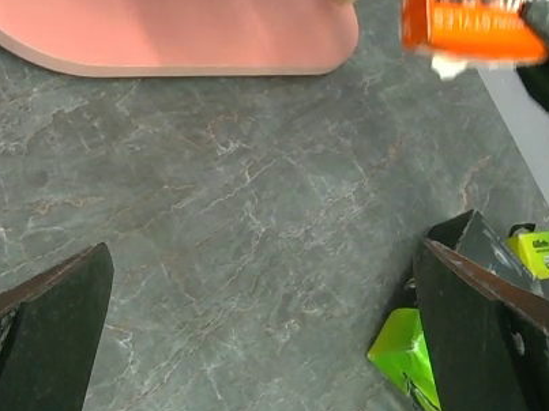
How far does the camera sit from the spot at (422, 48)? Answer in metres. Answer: 0.287 metres
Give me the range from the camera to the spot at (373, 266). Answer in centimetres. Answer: 48.9 centimetres
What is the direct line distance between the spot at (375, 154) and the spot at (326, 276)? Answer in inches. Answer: 6.4 inches
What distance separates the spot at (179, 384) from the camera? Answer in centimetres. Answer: 34.7 centimetres
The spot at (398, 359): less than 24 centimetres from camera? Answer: nope
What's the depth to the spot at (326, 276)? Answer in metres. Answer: 0.452 metres
